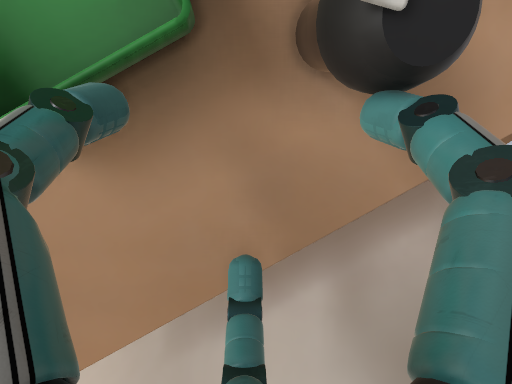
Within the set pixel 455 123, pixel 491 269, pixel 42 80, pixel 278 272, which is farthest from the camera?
pixel 278 272

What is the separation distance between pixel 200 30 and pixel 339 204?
0.139 meters

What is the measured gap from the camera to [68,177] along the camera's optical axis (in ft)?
0.615

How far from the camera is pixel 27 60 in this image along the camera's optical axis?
0.521 feet

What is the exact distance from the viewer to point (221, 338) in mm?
313

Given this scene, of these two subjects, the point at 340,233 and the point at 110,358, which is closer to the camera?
the point at 340,233

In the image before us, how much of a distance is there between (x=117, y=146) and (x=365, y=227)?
26.0cm

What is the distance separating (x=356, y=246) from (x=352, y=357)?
0.383ft

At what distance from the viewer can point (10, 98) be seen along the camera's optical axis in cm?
16.4

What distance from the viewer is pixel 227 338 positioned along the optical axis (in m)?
0.148

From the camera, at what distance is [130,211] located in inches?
7.91

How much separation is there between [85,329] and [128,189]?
0.117 meters

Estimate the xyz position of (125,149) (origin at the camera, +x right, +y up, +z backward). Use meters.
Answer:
(-0.077, 0.025, -0.186)

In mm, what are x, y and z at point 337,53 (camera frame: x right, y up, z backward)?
(29, 50, -113)

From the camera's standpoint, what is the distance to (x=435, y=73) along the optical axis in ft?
0.359

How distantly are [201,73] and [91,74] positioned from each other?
0.213ft

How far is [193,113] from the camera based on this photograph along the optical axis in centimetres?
18.4

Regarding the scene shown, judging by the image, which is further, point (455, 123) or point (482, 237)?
point (455, 123)

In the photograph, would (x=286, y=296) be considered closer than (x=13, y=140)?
No

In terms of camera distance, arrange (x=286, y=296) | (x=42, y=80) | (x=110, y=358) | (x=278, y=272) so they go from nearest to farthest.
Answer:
(x=42, y=80)
(x=286, y=296)
(x=278, y=272)
(x=110, y=358)

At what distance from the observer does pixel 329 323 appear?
0.265 m

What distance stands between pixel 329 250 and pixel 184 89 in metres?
0.233

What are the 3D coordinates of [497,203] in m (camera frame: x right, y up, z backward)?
(0.049, -0.002, -0.064)
